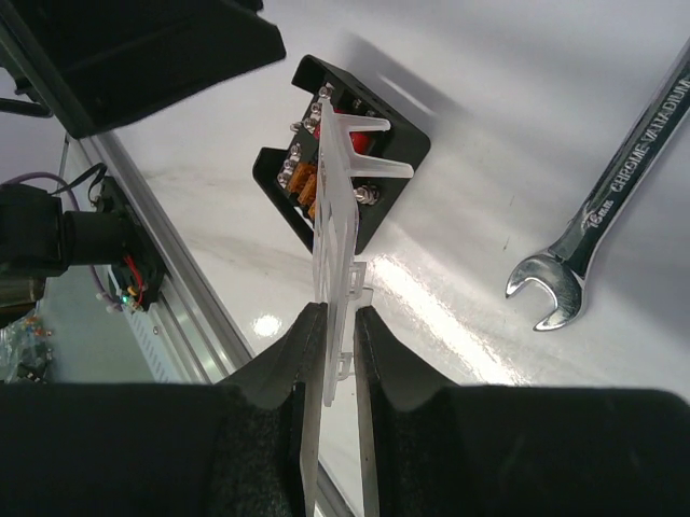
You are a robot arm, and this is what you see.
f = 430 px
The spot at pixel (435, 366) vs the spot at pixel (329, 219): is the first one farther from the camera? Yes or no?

yes

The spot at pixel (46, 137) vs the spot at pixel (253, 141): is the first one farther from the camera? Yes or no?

yes

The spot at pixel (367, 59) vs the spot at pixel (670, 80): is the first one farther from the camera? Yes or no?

yes

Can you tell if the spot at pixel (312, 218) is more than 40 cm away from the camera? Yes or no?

no

